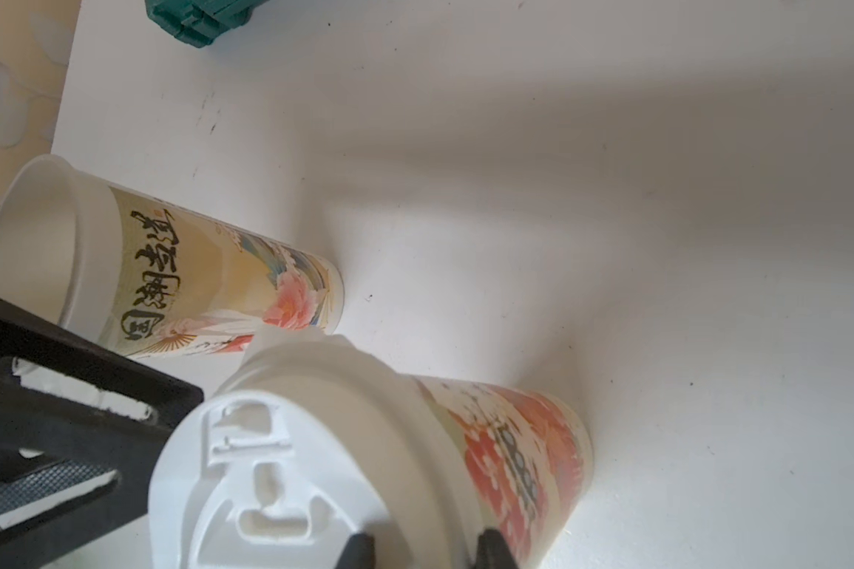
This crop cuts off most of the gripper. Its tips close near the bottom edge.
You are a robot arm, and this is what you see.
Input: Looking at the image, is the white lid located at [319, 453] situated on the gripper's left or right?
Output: Left.
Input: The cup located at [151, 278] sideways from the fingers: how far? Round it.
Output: 12 cm to the left.
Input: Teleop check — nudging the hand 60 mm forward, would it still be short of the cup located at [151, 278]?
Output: Yes.
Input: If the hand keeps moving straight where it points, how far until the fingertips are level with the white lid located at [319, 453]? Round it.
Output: ~2 cm.
